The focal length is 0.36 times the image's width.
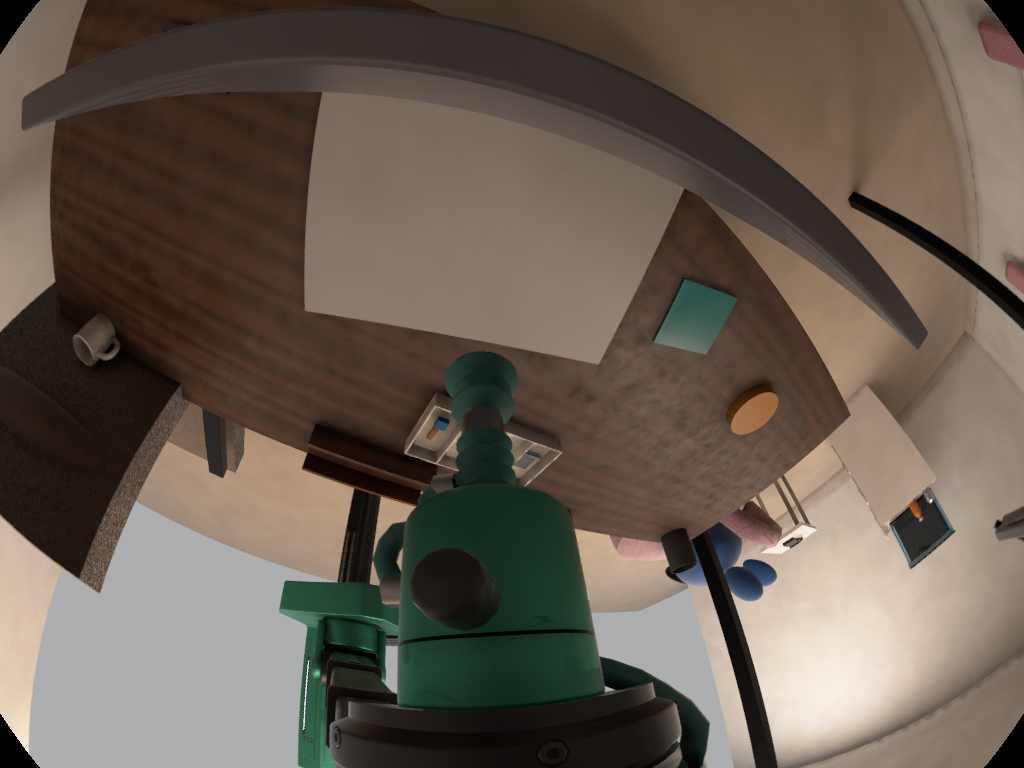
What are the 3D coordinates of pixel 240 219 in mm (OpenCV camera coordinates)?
(-341, -207, 340)

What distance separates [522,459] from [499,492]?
1.998 ft

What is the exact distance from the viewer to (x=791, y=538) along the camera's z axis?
1893 mm

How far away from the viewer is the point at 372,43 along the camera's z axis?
0.046 metres

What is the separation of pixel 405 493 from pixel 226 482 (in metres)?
2.244

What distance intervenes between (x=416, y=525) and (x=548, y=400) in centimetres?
52.2

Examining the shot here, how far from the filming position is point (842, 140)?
84.7 centimetres

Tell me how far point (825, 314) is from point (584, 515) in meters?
1.766

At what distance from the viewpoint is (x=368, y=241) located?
0.378m

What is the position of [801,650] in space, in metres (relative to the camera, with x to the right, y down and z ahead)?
(3.032, 2.791, 2.244)

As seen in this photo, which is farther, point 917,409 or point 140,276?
point 917,409

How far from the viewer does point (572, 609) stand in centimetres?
5.6

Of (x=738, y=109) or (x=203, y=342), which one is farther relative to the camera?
(x=738, y=109)

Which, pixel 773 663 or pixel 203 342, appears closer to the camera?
pixel 203 342

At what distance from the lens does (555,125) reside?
127mm

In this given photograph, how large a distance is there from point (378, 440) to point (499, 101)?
0.608m

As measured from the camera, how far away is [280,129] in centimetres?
28.2

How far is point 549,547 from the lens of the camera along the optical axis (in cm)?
6.3

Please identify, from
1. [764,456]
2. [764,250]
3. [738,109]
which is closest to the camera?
[764,456]

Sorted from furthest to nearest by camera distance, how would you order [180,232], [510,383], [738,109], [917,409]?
[917,409] > [738,109] > [180,232] > [510,383]

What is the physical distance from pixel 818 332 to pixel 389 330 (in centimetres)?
215.0

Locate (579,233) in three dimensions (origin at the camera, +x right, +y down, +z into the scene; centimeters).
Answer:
(7.8, -17.4, 39.6)

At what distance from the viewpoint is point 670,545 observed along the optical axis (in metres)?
0.971
